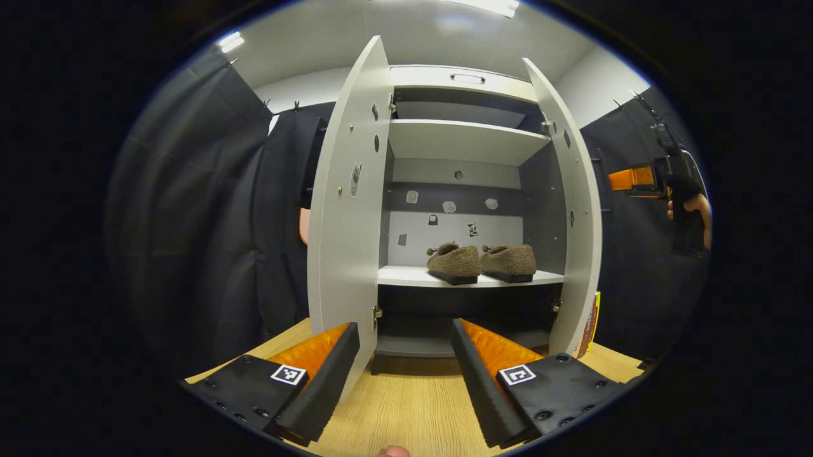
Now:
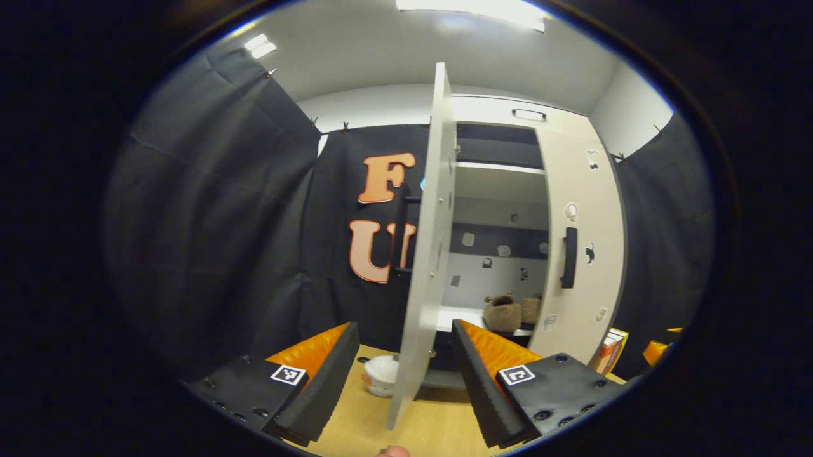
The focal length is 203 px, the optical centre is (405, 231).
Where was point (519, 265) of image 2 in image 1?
[467, 221]
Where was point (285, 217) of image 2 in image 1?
[236, 195]
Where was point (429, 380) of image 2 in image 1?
[384, 347]
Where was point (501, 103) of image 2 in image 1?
[442, 70]
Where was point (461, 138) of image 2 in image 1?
[402, 100]
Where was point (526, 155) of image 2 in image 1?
[467, 113]
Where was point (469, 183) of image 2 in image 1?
[406, 141]
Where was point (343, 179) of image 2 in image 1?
[292, 156]
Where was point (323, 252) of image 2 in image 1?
[274, 227]
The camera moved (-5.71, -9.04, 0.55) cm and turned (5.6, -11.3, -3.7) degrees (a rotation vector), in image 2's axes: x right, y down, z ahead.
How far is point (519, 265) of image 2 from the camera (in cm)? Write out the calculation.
Match in image 1: (467, 221)
Lens distortion: too large to triangulate
Depth by eye ≈ 63.2 cm
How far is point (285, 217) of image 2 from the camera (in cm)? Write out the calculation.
Match in image 1: (236, 195)
Lens distortion: too large to triangulate
Depth by eye ≈ 89.1 cm
